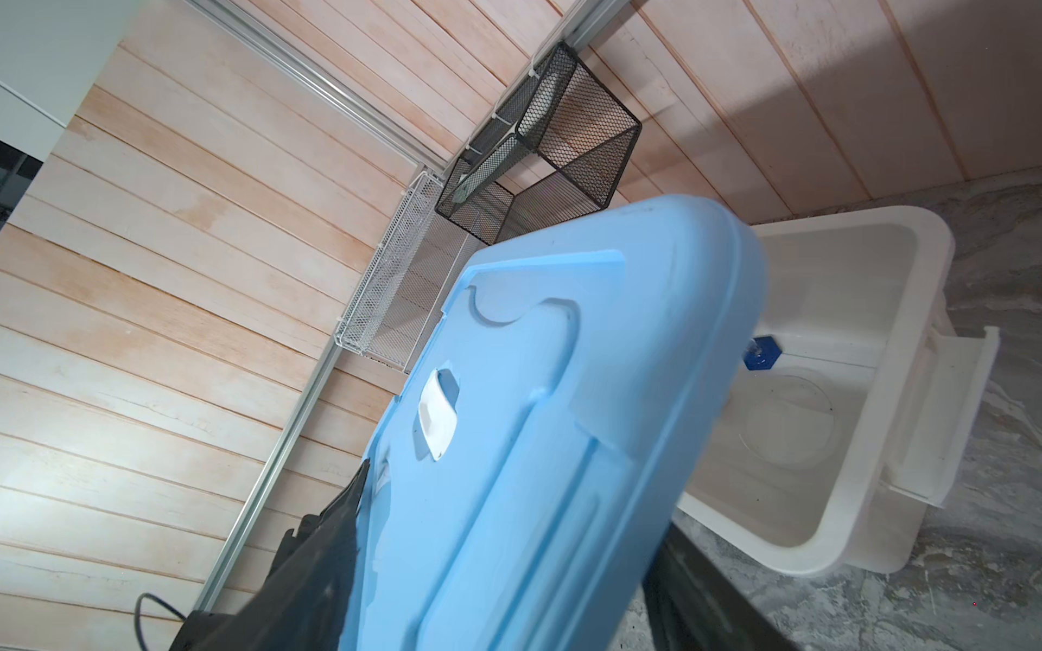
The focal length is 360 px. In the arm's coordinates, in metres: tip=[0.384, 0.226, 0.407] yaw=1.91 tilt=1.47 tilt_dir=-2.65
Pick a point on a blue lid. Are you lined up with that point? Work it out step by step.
Blue lid: at (573, 374)
Spot straight below the gripper: (491, 526)
Offset right in the picture ~ 0.038 m
Offset up in the picture ~ 0.018 m
Picture right, in the arm's axes = (cos(yaw), sin(yaw)) = (cos(1.91), sin(1.91)) = (-0.333, 0.943)
Picture up, in the arm's axes = (-sin(yaw), cos(yaw)) = (-0.943, -0.333)
Move = offset right * picture right + offset up * picture up = 0.038 * (-0.333, 0.943) + 0.018 * (-0.943, -0.333) = (-0.030, 0.030) m
New position = tip + move = (0.384, 0.226) + (-0.030, 0.030) = (0.354, 0.256) m
Distance to move = sqrt((-0.030)**2 + 0.030**2) = 0.042 m
Lined up (within 0.02 m)? 0.042 >= 0.02, so no
